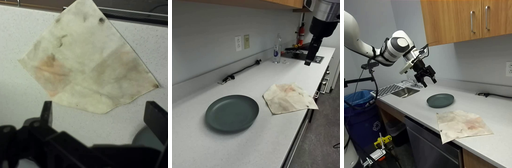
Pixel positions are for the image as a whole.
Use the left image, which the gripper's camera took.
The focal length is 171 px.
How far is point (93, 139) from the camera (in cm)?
57.7
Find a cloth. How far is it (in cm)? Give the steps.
Location: (87, 56)
Edge pixels: (50, 25), (118, 106)
Apparent span = √((118 - 50)² + (106 - 25)²) = 106 px
Actual span ≈ 28.7 cm
Depth = focal length · actual span / apparent span = 171 · 28.7 / 106 = 46.3 cm
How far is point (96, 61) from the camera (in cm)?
44.2
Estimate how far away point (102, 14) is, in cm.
38.3
